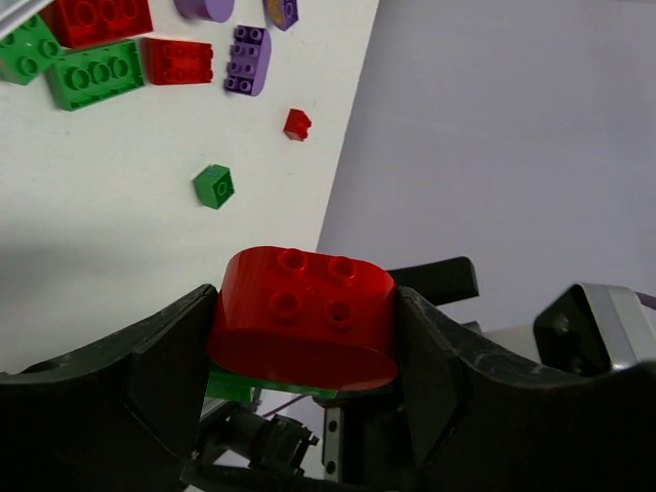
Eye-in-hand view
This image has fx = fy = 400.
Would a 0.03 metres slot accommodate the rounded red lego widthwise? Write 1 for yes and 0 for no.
0
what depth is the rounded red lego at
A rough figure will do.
Approximately 0.12 metres.
